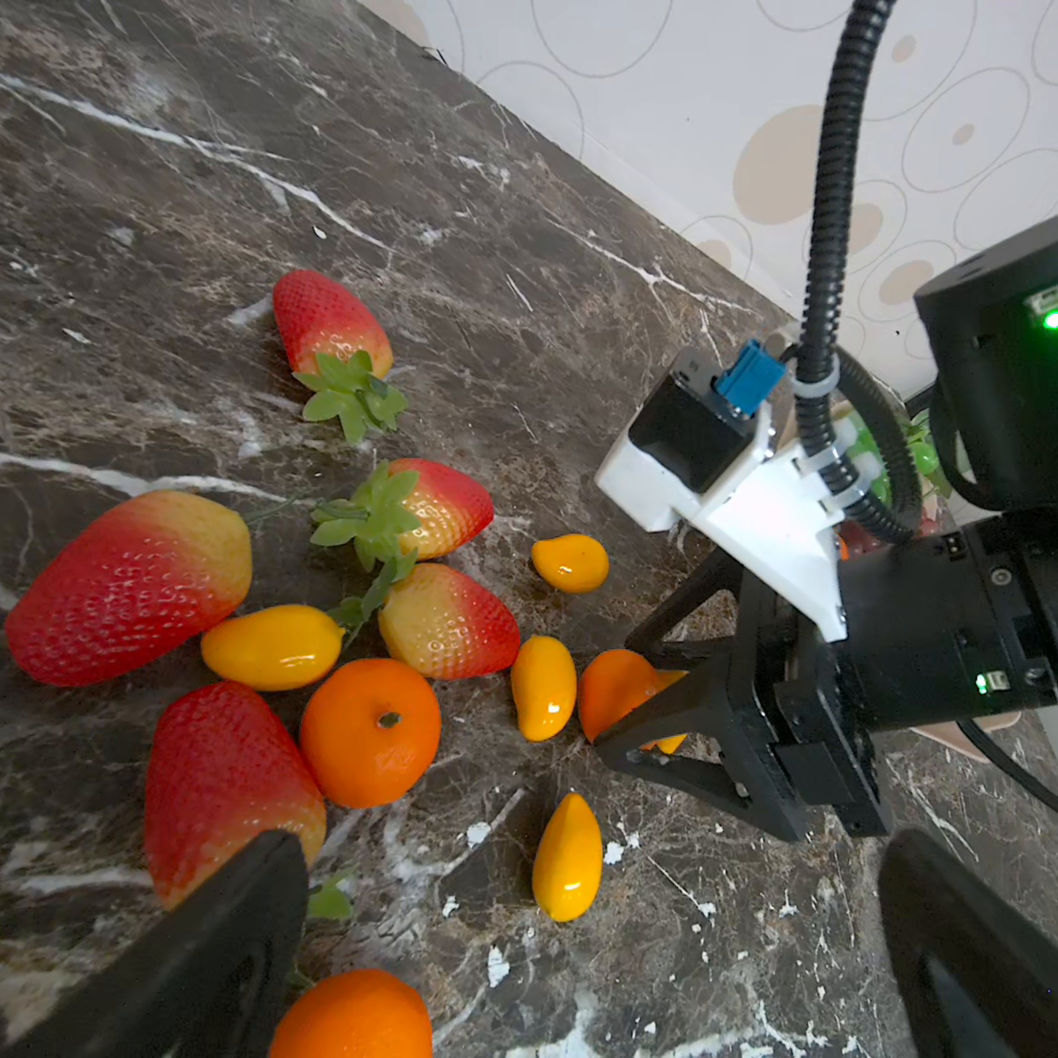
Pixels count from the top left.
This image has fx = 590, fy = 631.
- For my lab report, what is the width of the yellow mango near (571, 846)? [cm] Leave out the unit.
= 2.4
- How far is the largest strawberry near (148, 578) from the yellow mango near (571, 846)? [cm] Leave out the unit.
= 15.7
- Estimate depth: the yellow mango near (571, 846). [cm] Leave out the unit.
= 21.4
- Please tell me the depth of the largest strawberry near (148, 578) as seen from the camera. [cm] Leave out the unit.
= 16.2
